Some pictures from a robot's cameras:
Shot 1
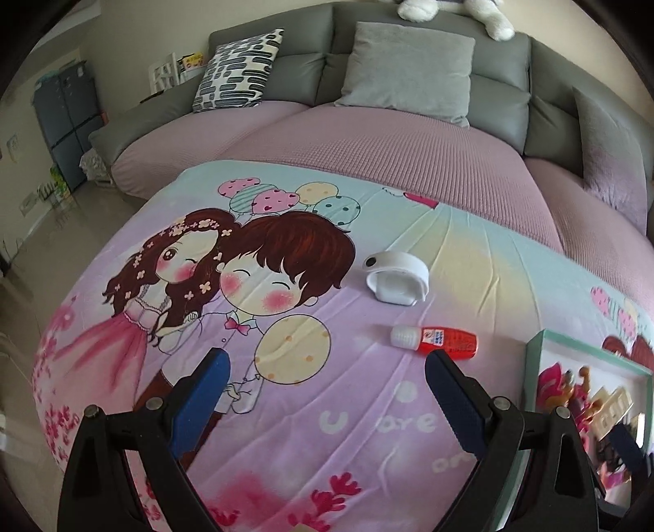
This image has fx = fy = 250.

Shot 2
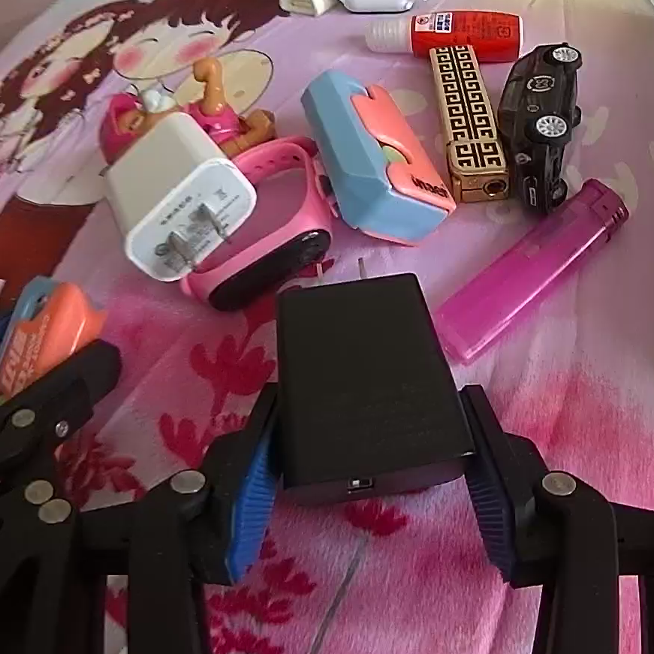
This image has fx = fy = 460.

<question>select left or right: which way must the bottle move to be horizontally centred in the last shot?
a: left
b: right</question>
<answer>a</answer>
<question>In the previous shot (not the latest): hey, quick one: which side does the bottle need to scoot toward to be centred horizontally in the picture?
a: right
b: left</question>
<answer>b</answer>
